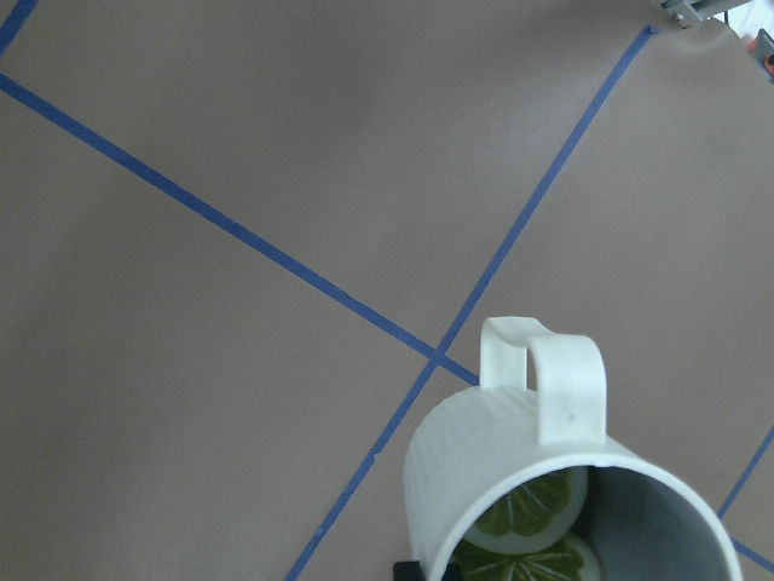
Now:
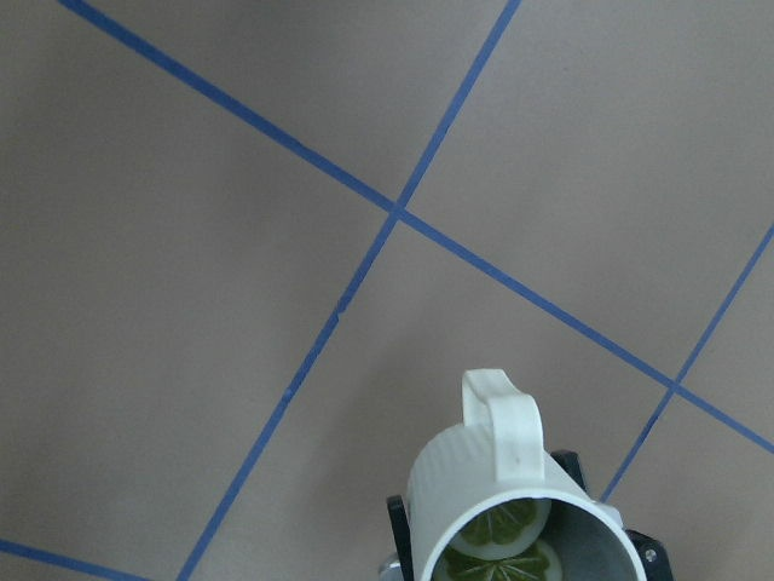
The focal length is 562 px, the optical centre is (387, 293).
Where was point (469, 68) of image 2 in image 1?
[512, 224]
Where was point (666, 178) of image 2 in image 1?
[703, 325]
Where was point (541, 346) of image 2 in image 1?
hidden
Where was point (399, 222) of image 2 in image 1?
[439, 367]
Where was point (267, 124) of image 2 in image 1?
[318, 277]
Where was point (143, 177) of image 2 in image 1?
[198, 326]
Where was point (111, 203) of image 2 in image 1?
[166, 350]
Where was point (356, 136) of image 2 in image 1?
[401, 287]
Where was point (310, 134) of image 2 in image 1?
[357, 286]
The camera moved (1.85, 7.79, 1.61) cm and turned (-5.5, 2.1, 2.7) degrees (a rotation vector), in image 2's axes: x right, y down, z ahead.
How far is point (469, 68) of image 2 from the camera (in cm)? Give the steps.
Same point in image 1: (512, 224)
Lens distortion: small
Corrected for the turn = (512, 224) rotated by (5.5, -2.1, -2.7) degrees = (488, 164)
Shift in y = 164 - 68 = 96 px
Pixels from centre = 164 - 293 = -129 px
Depth = (focal length × move down - pixels from centre × move ahead) / shift = (562 × 7.79 - (-129) × 1.61) / 96 = (4377.98 - (-207.69)) / 96 = 4585.67 / 96 = 47.8 cm
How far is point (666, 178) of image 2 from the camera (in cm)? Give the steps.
Same point in image 1: (703, 325)
Lens distortion: small
Corrected for the turn = (703, 325) rotated by (5.5, -2.1, -2.7) degrees = (676, 257)
Shift in y = 257 - 178 = 79 px
Pixels from centre = 257 - 293 = -36 px
Depth = (focal length × move down - pixels from centre × move ahead) / shift = (562 × 7.79 - (-36) × 1.61) / 79 = (4377.98 - (-57.96)) / 79 = 4435.94 / 79 = 56.2 cm
